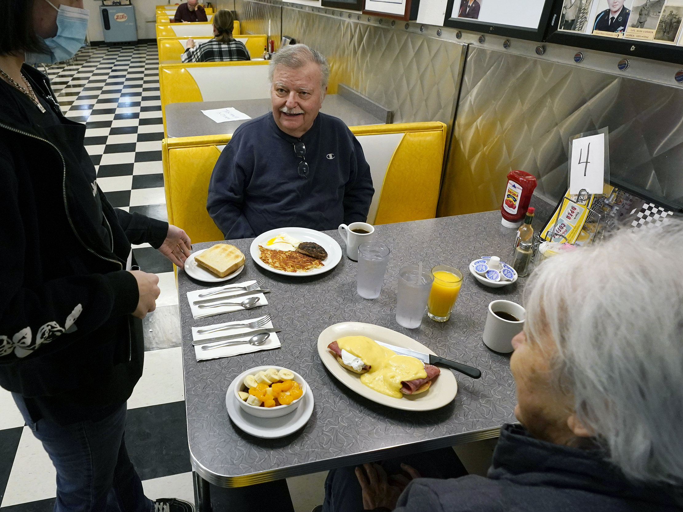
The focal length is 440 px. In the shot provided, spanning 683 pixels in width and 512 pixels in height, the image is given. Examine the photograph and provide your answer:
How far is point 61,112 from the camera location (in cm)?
93

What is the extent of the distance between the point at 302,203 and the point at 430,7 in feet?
4.15

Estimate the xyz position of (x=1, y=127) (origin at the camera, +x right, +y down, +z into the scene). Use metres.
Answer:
(-0.53, -0.20, 0.67)

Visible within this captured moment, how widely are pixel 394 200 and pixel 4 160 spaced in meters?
1.97

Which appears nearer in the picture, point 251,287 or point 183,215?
point 251,287

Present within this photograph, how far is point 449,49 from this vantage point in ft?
7.34

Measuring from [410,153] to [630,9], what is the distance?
110 cm

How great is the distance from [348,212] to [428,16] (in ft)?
3.69

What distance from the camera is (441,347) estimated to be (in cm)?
111

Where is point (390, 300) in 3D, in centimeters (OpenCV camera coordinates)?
(14, 13, 126)

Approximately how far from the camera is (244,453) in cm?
80

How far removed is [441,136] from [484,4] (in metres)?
0.62

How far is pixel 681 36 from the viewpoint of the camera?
4.24 ft

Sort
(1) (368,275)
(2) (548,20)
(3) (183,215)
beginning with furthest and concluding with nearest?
1. (3) (183,215)
2. (2) (548,20)
3. (1) (368,275)

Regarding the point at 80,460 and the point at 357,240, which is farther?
the point at 357,240

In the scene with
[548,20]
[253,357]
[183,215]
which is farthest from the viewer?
[183,215]

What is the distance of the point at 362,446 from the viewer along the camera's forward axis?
84cm

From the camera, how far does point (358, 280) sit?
1.27m

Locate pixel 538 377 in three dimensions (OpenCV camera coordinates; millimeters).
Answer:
(293, 182, 675)

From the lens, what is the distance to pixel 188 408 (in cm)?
88

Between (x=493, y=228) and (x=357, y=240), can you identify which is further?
(x=493, y=228)

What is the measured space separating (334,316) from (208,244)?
0.55 metres

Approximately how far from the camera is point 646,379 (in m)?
0.53
